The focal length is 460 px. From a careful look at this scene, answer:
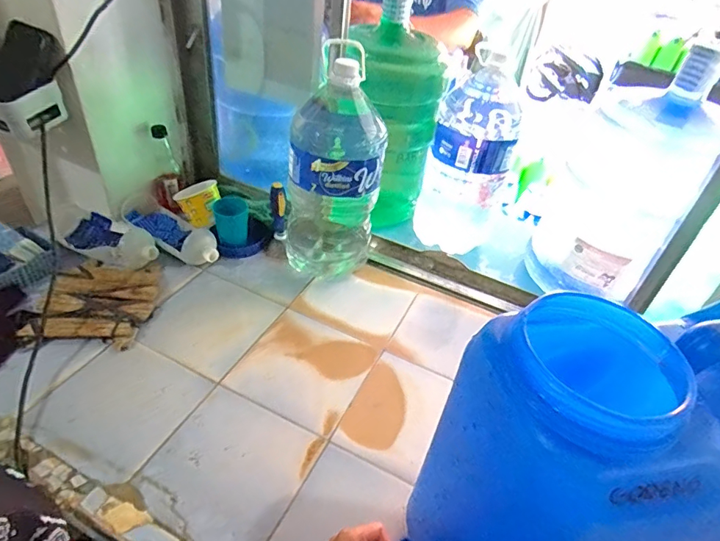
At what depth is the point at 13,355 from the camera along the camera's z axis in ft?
2.375

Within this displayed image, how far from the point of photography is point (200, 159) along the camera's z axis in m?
1.017

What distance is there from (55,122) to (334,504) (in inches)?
30.24

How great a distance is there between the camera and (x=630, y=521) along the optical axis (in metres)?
0.318

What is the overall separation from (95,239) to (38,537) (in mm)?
765

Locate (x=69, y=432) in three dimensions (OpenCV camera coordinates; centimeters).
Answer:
(-40.7, 22.7, 65.1)

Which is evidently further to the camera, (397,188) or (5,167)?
(5,167)

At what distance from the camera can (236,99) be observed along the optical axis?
0.994 m

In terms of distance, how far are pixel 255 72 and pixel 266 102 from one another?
0.066 meters

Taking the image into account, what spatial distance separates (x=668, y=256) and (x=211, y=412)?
2.471 feet

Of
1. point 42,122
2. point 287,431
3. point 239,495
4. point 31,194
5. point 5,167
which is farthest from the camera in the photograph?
point 5,167

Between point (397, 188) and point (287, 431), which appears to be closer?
point (287, 431)

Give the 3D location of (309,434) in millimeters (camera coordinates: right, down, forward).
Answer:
(-75, 244, 689)

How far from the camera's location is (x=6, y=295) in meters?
0.805

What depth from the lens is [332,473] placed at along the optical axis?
2.123 ft

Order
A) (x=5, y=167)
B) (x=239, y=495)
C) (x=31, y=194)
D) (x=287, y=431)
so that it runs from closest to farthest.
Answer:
(x=239, y=495), (x=287, y=431), (x=31, y=194), (x=5, y=167)

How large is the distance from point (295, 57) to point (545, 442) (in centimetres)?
85.3

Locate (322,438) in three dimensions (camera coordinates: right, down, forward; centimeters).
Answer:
(-5.5, 24.9, 68.8)

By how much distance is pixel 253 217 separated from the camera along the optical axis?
3.304ft

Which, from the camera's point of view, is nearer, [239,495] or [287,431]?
[239,495]

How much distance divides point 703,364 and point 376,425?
1.530ft

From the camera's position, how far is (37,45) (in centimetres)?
71.0

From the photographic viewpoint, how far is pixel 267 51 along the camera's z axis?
0.921 m
